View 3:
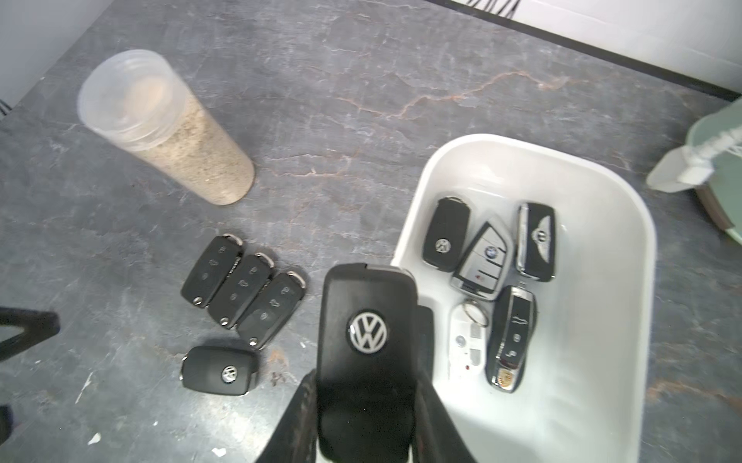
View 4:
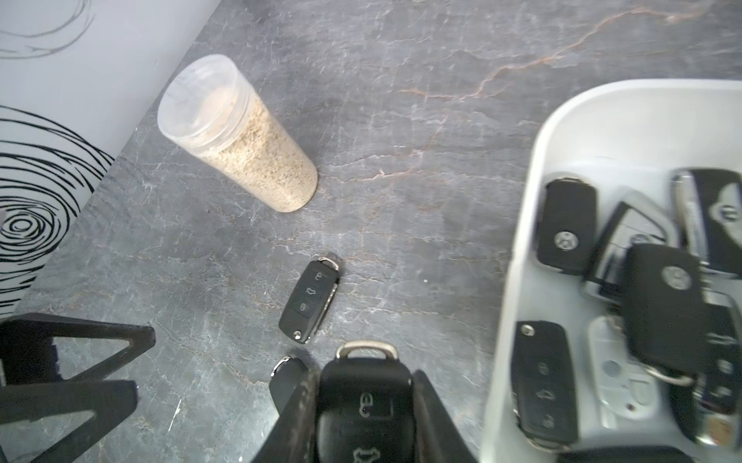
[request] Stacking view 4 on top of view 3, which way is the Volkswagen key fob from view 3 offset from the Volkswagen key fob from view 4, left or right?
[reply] left
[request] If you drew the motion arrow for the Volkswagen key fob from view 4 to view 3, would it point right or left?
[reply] left
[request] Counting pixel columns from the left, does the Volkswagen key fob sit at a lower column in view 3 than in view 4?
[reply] yes
